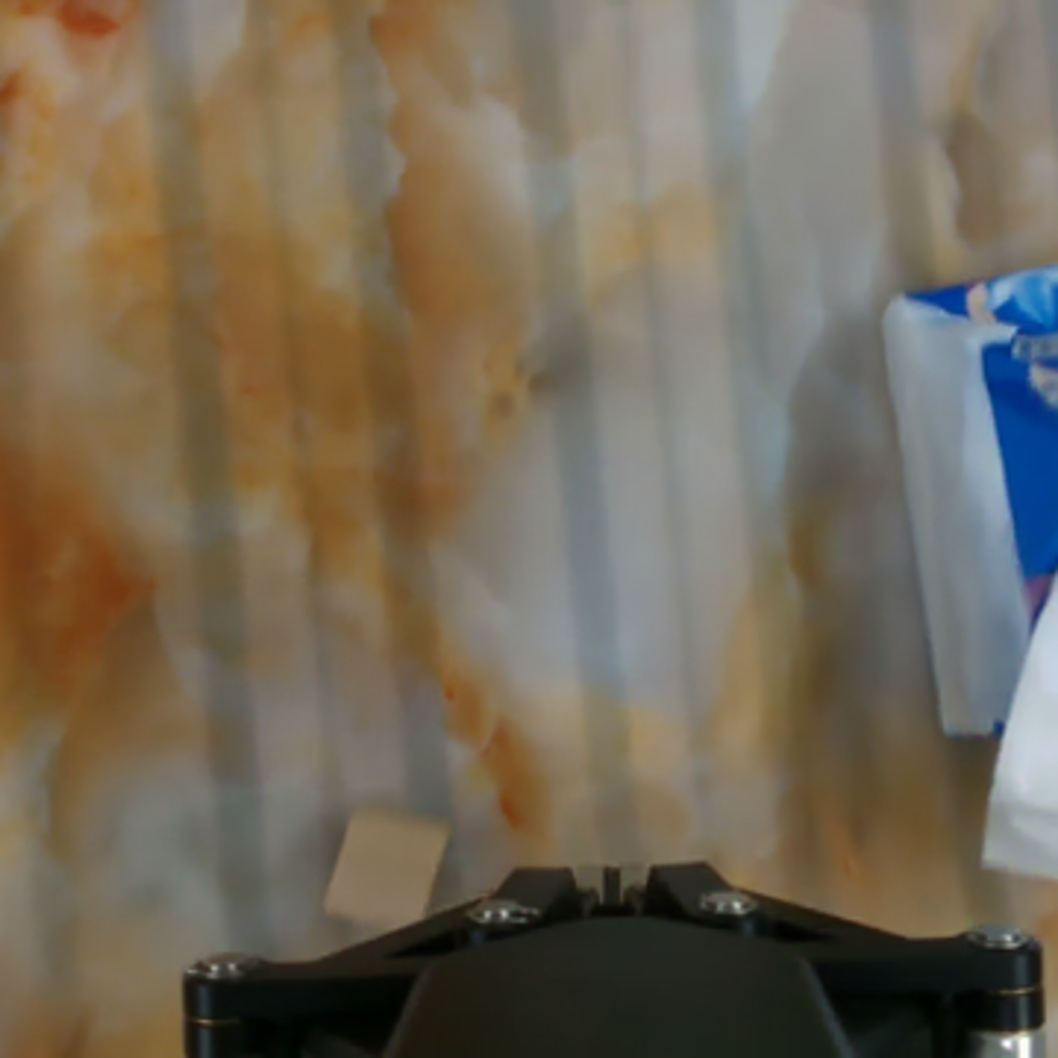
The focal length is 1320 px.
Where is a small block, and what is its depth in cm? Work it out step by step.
Location: (380, 891)
Edge pixels: (369, 924), (402, 814)
Size in the image = sqrt((402 - 369)^2 + (924 - 814)^2) = 115 px
Real size ≈ 2.3 cm
Depth = focal length * real size / size in the image = 1320 * 2.3 / 115 = 26.4 cm
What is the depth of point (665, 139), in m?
0.298
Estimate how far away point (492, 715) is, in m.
0.290
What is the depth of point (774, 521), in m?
0.296
